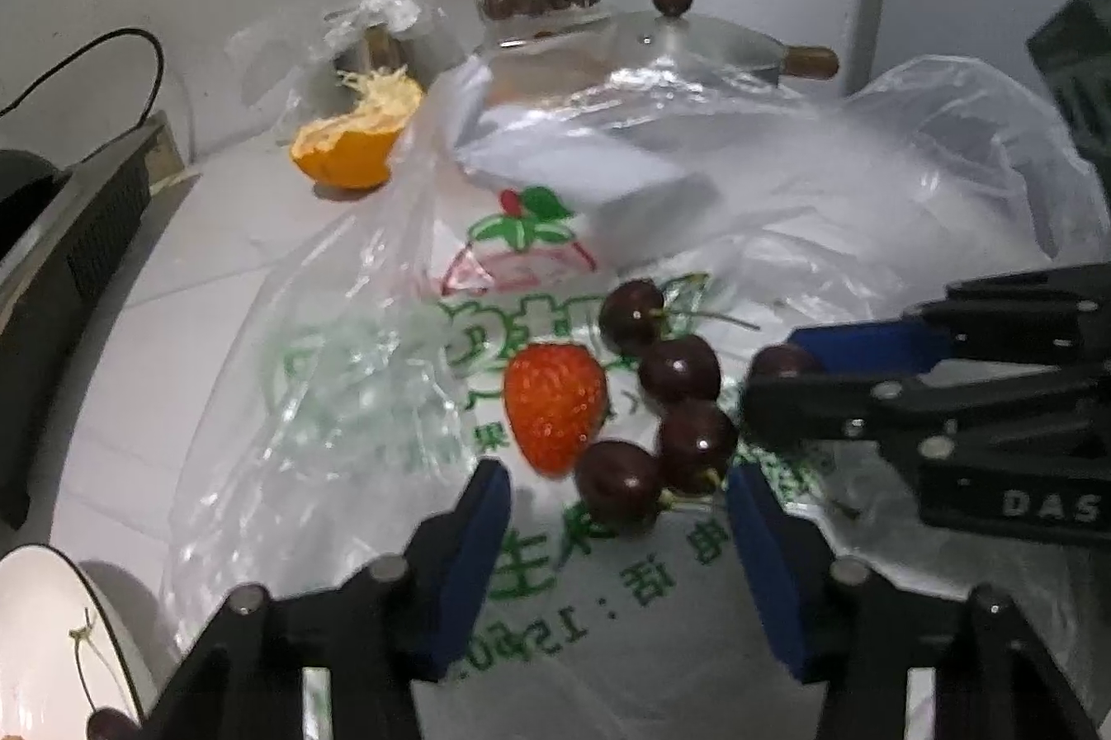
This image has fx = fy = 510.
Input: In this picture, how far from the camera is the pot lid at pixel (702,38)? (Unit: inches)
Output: Around 12.8 inches.
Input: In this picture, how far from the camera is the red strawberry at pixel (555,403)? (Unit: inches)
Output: Around 5.8 inches.
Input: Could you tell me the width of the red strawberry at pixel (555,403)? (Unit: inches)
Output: 1.3 inches
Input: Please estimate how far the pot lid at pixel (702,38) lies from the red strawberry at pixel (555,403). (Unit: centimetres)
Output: About 31.8 centimetres apart.
